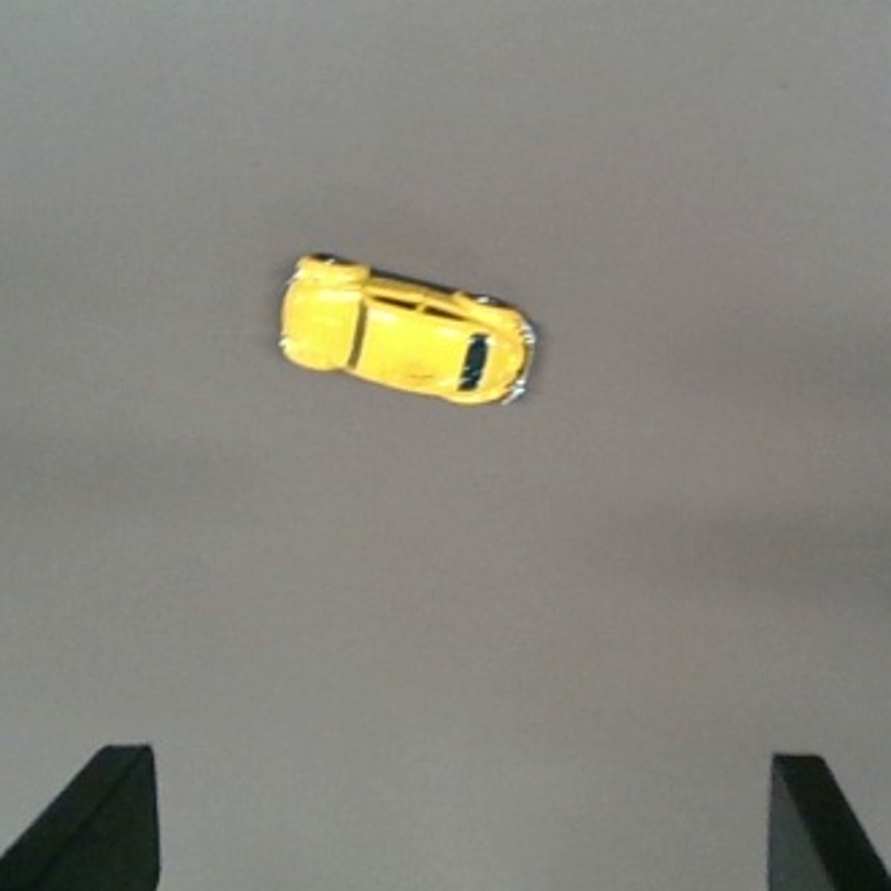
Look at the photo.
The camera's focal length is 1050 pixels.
(1) What is the two-direction offset between the gripper axis and the yellow beetle car?
Solution: 4.8 cm left, then 5.5 cm up
(2) What advance is still needed to bring the fingertips level with the yellow beetle car?
Solution: 27.8 cm
